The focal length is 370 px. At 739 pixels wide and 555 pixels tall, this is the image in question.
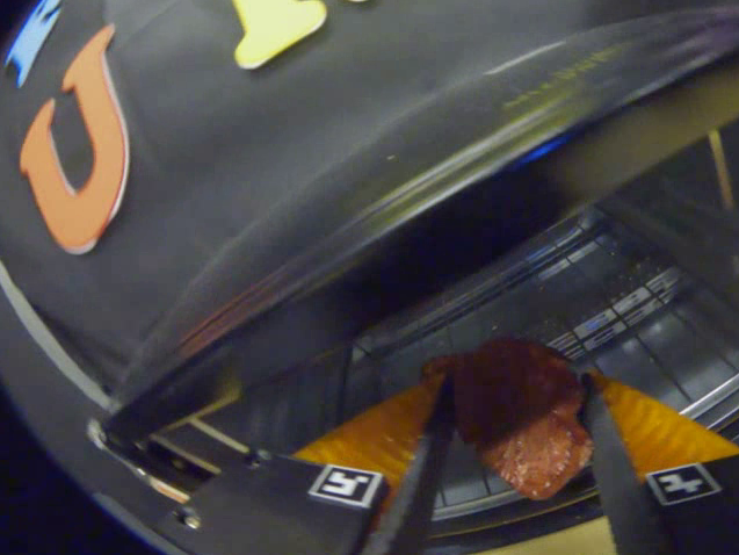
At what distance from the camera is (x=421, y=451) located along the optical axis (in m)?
0.101

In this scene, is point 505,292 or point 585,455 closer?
point 585,455

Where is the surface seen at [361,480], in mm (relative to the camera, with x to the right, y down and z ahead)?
(-8, 57, 81)

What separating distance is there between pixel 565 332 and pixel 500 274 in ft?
0.306

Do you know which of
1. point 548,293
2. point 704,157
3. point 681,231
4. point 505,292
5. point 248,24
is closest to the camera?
point 704,157

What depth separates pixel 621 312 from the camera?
16.5 centimetres

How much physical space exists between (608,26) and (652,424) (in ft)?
1.615

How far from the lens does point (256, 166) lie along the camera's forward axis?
15.94 inches

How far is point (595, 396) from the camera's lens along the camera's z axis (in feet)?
0.363

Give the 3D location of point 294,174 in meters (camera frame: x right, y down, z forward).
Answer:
(-0.092, -0.125, 0.405)

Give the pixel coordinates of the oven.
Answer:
(580, 193)

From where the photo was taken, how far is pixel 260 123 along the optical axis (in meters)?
0.386

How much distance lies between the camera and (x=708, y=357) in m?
0.111

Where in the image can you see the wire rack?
(627, 321)

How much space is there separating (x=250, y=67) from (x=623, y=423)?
19.10 inches

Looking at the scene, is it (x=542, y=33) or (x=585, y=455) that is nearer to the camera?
(x=585, y=455)

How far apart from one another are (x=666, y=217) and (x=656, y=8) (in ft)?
1.446

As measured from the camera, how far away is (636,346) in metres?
0.146

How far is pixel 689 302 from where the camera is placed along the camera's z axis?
136 mm
